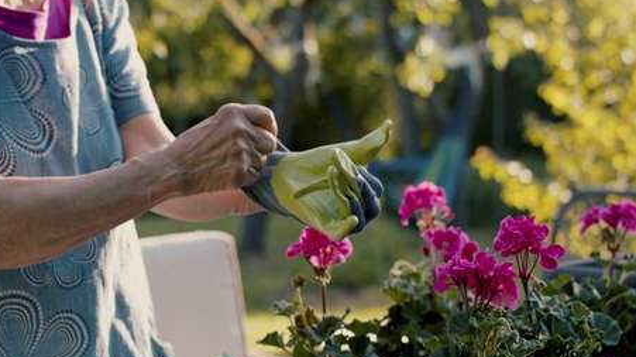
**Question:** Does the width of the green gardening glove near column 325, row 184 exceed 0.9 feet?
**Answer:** no

